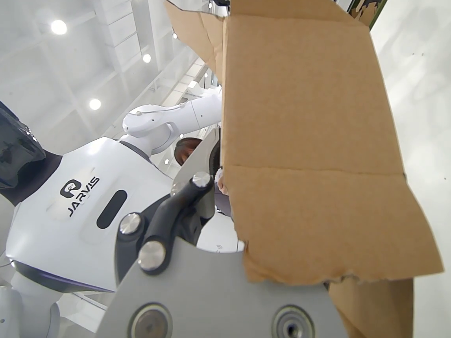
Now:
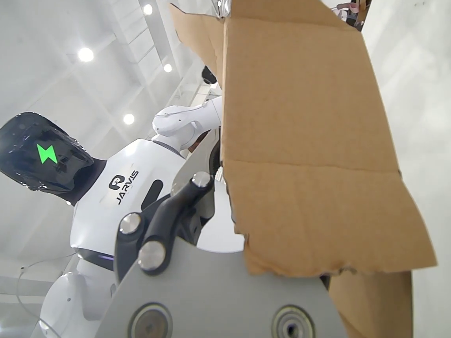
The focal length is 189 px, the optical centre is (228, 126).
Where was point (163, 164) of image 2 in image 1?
[129, 172]
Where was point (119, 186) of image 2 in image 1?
[73, 194]
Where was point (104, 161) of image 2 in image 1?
[59, 157]
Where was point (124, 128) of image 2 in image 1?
[88, 113]
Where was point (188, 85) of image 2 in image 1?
[165, 80]
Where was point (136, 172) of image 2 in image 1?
[97, 179]
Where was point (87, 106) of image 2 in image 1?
[49, 82]
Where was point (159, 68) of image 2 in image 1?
[138, 56]
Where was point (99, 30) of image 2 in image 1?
[78, 4]
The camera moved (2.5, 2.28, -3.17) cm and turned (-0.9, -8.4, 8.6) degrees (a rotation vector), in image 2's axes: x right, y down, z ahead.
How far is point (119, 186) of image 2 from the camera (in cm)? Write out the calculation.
Match in image 1: (73, 194)
Lens distortion: too large to triangulate
Depth ≈ 37.9 cm
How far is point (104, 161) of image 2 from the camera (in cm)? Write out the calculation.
Match in image 1: (59, 157)
Lens distortion: too large to triangulate
Depth ≈ 50.5 cm
